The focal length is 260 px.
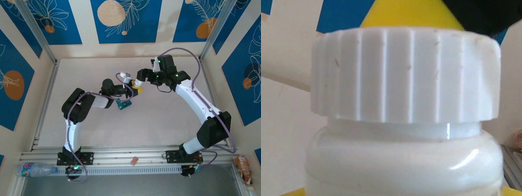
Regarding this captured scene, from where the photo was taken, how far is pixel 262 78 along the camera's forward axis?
58.3 centimetres

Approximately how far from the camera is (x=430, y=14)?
12.7cm

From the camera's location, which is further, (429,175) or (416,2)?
(416,2)

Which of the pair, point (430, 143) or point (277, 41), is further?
point (277, 41)

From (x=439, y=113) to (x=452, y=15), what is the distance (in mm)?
91

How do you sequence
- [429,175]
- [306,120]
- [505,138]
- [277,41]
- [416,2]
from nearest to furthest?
[429,175] < [416,2] < [306,120] < [277,41] < [505,138]

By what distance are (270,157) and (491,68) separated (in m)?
0.366

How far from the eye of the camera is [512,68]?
0.623m

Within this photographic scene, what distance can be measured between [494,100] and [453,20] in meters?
0.077

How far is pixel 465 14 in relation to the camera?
13.5 cm

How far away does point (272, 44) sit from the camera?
0.625 metres

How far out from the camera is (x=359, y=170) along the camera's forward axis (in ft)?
0.179

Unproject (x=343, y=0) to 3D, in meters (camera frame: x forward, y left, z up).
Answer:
(0.589, 0.110, 0.220)

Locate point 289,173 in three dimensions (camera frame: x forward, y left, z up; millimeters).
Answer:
(346, 135, -100)

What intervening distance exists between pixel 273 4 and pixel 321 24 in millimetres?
117

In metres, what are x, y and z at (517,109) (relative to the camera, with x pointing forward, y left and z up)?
(0.657, -0.319, -0.030)

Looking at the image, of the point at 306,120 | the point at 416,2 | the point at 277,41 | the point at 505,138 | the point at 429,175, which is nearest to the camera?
the point at 429,175

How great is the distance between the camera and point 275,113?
468 mm

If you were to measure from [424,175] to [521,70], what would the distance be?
0.654m

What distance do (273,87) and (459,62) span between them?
1.870 feet

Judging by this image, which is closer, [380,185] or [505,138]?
[380,185]

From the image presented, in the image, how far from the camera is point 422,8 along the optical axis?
0.126 m

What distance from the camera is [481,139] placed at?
0.063 metres
